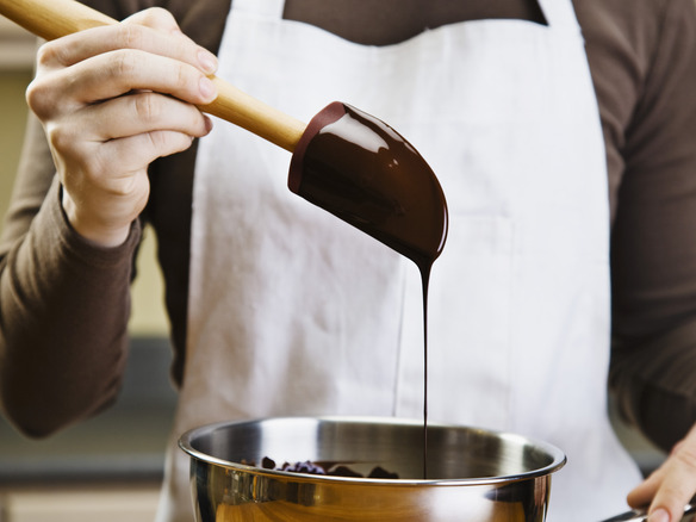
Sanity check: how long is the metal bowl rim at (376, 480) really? 200 millimeters
